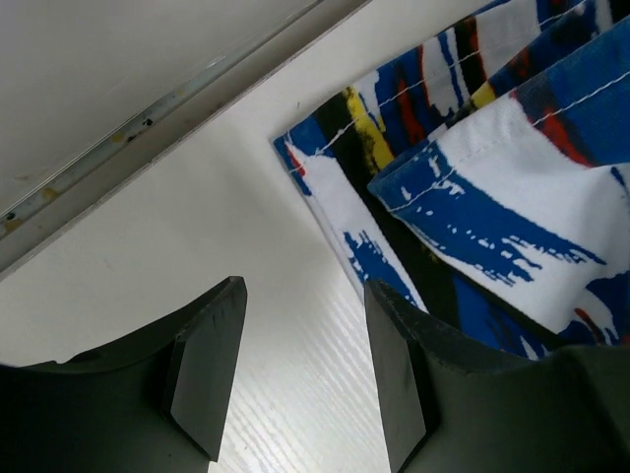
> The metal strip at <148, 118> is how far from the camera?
0.168 meters.
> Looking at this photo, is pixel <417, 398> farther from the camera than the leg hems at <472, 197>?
No.
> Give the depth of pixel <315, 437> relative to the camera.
0.189 meters.
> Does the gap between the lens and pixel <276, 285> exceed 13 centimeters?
Yes.
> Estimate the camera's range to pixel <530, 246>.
0.163 meters.
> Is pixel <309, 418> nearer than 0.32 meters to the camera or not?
Yes.
